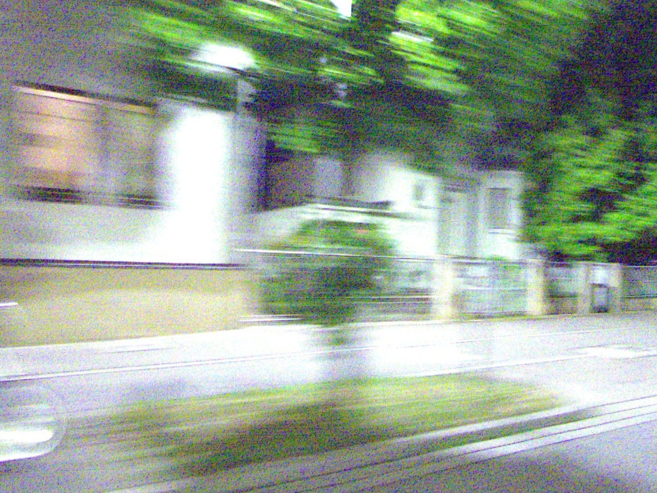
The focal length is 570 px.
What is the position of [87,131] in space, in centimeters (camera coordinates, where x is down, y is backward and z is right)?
(-156, -782, -339)

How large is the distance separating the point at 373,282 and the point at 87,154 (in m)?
5.03

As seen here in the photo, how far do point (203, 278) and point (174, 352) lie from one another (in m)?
1.65

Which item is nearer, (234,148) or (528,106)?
(528,106)

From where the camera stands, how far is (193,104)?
15.0 feet

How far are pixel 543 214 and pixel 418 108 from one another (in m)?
14.2

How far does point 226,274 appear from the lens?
8871mm

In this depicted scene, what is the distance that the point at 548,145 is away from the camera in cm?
1573

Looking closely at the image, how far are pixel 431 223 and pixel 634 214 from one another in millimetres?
5765

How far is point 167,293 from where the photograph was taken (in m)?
8.31

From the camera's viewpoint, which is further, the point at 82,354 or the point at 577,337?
the point at 577,337

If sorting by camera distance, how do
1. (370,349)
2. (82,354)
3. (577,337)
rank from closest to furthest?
1. (82,354)
2. (370,349)
3. (577,337)

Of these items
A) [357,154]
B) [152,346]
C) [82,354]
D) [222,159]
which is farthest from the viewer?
[222,159]

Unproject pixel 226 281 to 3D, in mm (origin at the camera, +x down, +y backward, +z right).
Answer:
(536, -8861, -1621)

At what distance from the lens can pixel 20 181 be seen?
721 cm

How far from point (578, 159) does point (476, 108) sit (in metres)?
10.3

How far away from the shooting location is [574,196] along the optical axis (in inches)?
602

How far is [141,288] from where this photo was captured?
8088 mm

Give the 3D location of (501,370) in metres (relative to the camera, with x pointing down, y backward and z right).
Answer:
(1.50, -7.27, 2.17)

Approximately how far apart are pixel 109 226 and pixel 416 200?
1181 centimetres

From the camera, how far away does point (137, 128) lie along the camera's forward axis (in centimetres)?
833

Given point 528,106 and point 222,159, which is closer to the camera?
point 528,106

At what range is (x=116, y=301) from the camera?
7876mm
